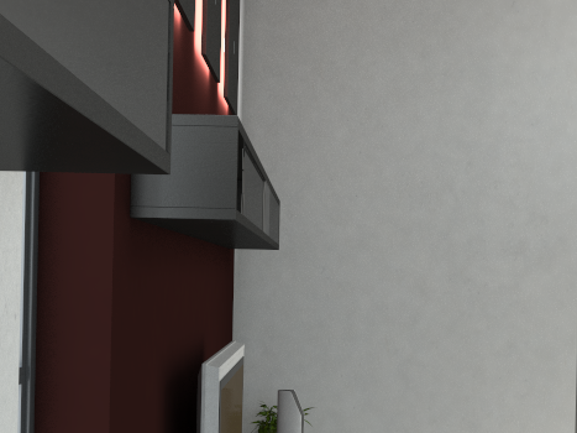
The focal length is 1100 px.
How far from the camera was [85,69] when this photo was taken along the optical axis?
114cm

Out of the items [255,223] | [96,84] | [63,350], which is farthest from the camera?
[255,223]

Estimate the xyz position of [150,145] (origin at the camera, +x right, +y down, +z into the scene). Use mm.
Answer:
(-195, -99, 1557)

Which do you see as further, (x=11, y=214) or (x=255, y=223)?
(x=255, y=223)

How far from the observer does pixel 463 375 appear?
7.08m

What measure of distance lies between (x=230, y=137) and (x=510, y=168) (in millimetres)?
4290

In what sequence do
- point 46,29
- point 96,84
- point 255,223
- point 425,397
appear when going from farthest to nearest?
point 425,397 → point 255,223 → point 96,84 → point 46,29

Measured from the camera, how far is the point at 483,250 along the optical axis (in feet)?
23.4

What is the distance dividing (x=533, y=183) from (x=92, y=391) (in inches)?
188

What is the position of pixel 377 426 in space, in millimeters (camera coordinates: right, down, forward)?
(581, 1368, 7080)

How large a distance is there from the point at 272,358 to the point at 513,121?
2200 millimetres

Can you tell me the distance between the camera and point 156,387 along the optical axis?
375 cm

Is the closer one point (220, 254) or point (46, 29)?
point (46, 29)

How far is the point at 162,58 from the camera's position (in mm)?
1682

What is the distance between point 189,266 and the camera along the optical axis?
15.3 ft

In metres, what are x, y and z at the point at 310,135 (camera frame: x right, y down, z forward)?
(0.15, -0.53, 7.20)

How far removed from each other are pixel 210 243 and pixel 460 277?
86.1 inches

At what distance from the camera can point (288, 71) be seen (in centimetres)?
722

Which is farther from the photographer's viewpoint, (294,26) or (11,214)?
(294,26)

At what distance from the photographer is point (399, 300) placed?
7122 millimetres

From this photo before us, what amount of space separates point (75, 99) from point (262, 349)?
6.13m

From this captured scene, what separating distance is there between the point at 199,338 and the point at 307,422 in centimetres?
219

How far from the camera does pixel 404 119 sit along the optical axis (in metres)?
7.19
